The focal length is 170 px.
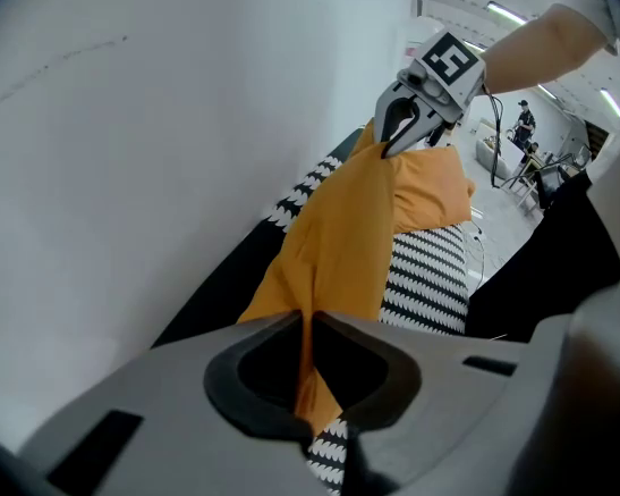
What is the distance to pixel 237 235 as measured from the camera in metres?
0.288

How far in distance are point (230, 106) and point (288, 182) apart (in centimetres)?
21.4

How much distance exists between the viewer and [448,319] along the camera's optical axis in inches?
18.59

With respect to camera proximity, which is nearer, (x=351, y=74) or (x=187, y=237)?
(x=187, y=237)

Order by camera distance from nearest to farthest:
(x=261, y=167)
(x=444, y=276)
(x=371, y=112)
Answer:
1. (x=261, y=167)
2. (x=444, y=276)
3. (x=371, y=112)

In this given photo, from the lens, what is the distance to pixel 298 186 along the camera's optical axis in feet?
1.280

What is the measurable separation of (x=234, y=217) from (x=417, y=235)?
27.55 inches

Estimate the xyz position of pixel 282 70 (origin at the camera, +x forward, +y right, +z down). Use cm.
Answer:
(18.3, -4.3, -27.6)

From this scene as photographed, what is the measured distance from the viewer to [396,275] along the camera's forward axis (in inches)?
22.12

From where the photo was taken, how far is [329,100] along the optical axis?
34.4 cm

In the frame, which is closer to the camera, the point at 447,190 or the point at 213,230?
the point at 213,230

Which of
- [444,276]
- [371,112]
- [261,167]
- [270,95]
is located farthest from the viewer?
[371,112]

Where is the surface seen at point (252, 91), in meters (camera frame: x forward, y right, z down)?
(0.166, -0.078, -0.209)

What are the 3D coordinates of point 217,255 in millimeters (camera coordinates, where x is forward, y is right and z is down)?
(262, -153, 16)

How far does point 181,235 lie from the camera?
186 millimetres

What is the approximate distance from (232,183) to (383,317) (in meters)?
0.530

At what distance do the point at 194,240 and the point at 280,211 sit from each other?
0.607ft

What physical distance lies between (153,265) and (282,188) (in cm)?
27.7

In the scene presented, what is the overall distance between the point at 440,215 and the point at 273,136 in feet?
2.402

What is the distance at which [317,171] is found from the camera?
1.408ft

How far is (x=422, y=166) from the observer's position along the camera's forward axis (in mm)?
606

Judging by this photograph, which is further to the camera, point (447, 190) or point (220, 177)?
point (447, 190)

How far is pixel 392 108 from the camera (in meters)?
0.201
